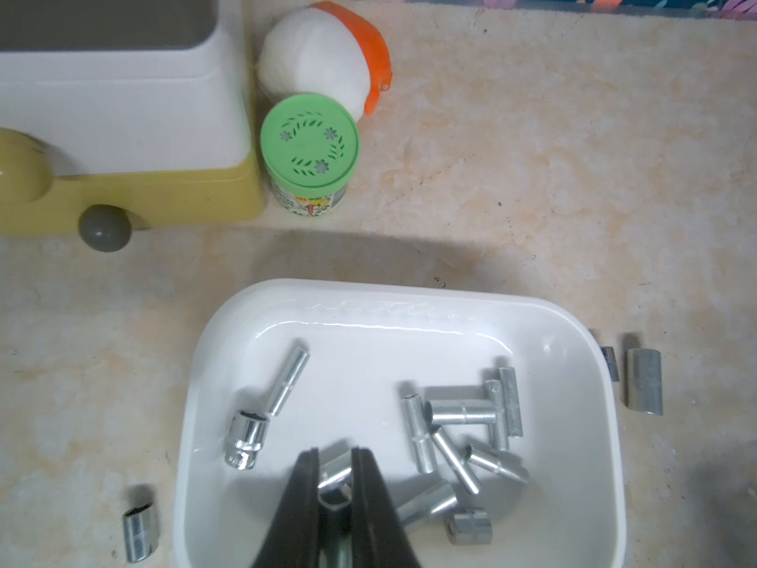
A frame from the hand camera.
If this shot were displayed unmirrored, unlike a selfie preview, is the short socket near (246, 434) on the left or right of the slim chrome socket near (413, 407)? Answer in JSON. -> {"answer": "left"}
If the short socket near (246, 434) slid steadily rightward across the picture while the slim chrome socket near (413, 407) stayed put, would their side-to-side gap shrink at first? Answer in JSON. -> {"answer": "yes"}
